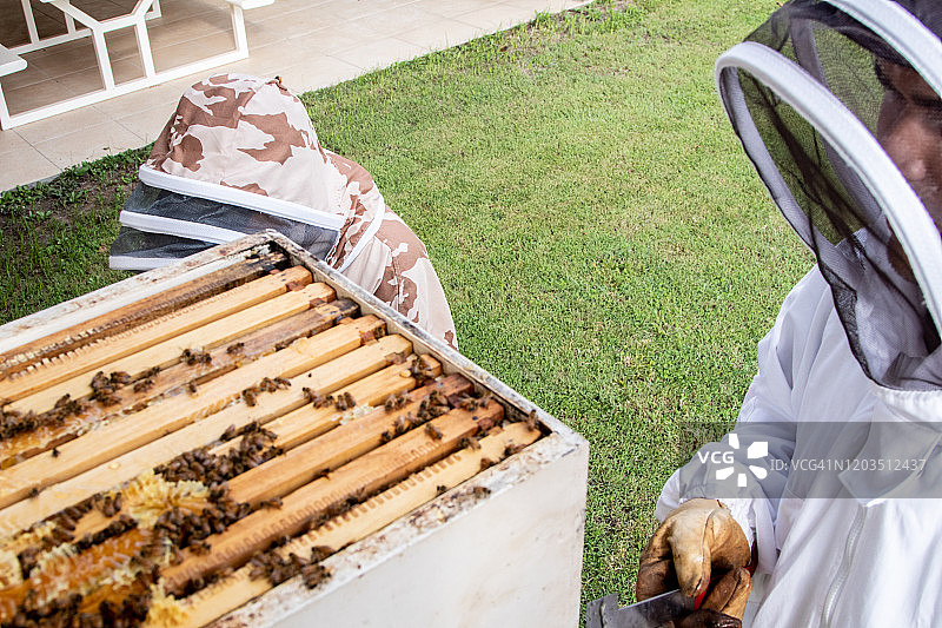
How much distance separates the camera from the tan leather glove at x=698, y=557, in m? Round it. -> 1.6
How much distance separates the camera from the black mesh face screen at x=203, y=218, in m? Round it. -> 2.0
How much distance separates the camera from the beekeeper at x=272, y=187, in m? Round it. -> 2.0
How much distance separates the camera from the white suit sleeve at x=765, y=418, in m? Round it. -> 1.7
How much distance separates the camera from the spot at x=217, y=119, in m? Round it. -> 2.1
How much distance separates the camera from the spot at x=176, y=507, in m? Round it. -> 1.3
The spot at x=921, y=483 and the spot at x=789, y=324: which of them is farther from the lens? -> spot at x=789, y=324
